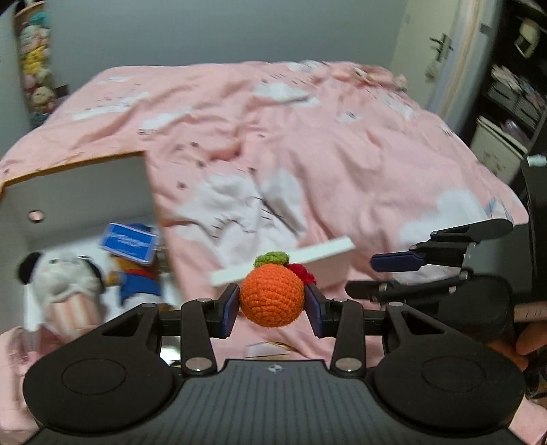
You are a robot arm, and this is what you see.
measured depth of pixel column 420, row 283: 15 centimetres.
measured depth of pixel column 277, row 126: 53 centimetres.
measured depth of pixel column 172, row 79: 57 centimetres.
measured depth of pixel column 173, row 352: 23 centimetres.
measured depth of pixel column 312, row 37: 162 centimetres.
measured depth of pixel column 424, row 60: 148 centimetres.
